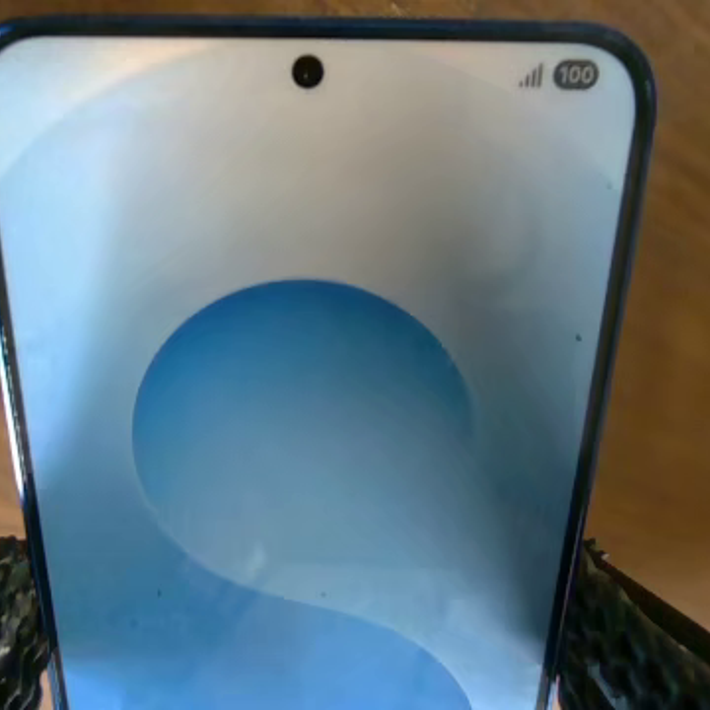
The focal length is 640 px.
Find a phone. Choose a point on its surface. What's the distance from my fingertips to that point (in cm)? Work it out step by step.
Where the fingertips would meet: at (310, 583), depth ≈ 9.5 cm
Phone: at (308, 206), depth ≈ 6.9 cm
Ahead = object depth − fingertip depth = 6.9 − 9.5 = -2.6 cm
Right of the fingertips ≈ 0.0 cm
Down from the fingertips ≈ -5.0 cm
Distance = √(ahead² + right² + down²) = √((-2.6)² + 0.0² + (-5.0)²) = 5.6 cm
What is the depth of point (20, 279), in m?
0.07
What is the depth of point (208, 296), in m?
0.07
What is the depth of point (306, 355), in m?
0.07
